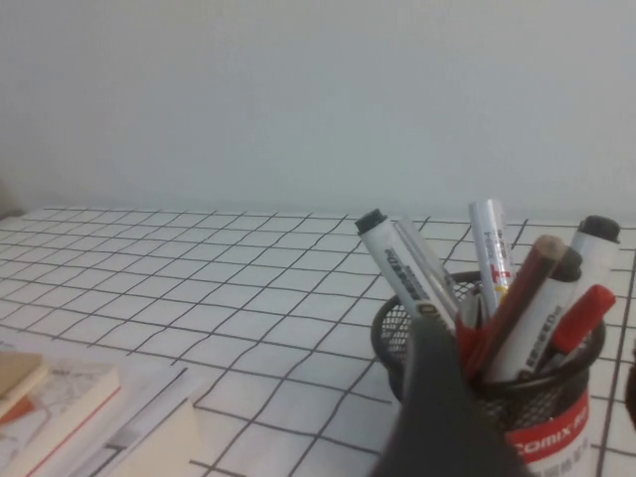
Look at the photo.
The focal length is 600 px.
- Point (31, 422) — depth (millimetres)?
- ~320 mm
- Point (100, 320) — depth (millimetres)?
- ~535 mm
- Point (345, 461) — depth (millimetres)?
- ~322 mm
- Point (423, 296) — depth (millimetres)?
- ~254 mm
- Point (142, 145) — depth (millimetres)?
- ~776 mm
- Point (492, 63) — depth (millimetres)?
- ~536 mm
